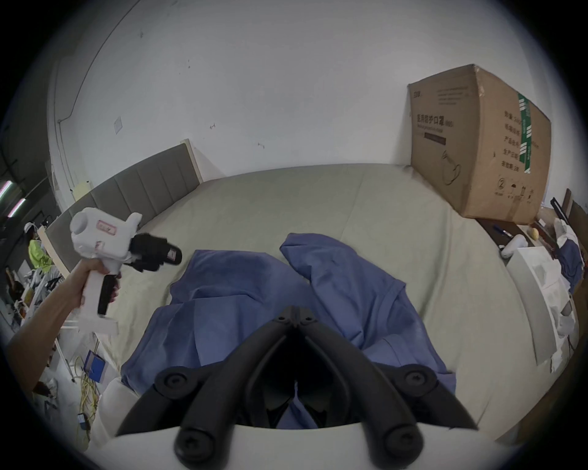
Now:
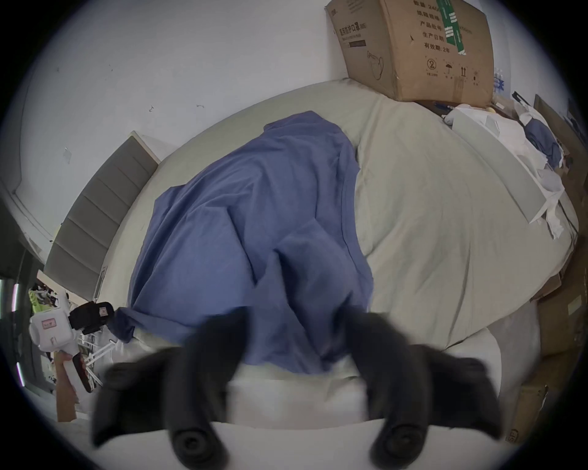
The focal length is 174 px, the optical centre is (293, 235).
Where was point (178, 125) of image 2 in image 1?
[232, 154]
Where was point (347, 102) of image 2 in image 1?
[417, 207]
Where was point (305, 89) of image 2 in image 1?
[369, 168]
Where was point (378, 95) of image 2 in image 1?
[444, 205]
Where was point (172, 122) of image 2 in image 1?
[227, 149]
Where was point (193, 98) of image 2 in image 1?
[256, 134]
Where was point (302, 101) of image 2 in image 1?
[370, 186]
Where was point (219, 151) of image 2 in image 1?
[275, 215]
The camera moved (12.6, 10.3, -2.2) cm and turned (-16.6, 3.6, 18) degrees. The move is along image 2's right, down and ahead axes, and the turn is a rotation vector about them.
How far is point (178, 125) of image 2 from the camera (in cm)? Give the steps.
Match in image 1: (232, 154)
Lens distortion: too large to triangulate
Depth by eye: about 89.6 cm
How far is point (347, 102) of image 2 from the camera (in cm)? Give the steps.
Match in image 1: (417, 207)
Lens distortion: too large to triangulate
Depth by eye: about 44.6 cm
